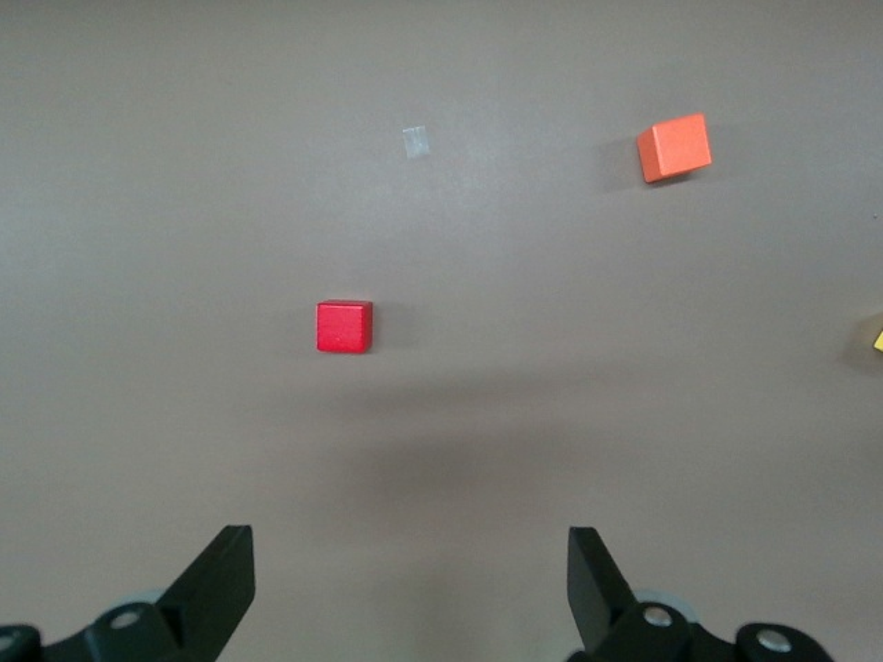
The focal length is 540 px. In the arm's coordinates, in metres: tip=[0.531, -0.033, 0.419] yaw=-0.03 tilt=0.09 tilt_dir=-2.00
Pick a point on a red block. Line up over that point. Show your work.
Red block: pixel (342, 326)
Where the gripper would land: (450, 327)
Offset right in the image ~ -0.105 m
Offset up in the image ~ 0.011 m
Image right, in the arm's axes = (cos(yaw), sin(yaw)) = (cos(-0.03), sin(-0.03)) = (1.000, -0.030)
Image up, in the arm's axes = (-sin(yaw), cos(yaw)) = (0.030, 1.000)
Move = offset right * image right + offset up * image up = -0.105 * (1.000, -0.030) + 0.011 * (0.030, 1.000) = (-0.105, 0.014) m
Goal = tip + move = (0.531, -0.033) + (-0.105, 0.014) = (0.426, -0.019) m
Distance to move = sqrt((-0.105)**2 + 0.014**2) = 0.106 m
Lined up already (within 0.02 m)? 0.106 >= 0.02, so no
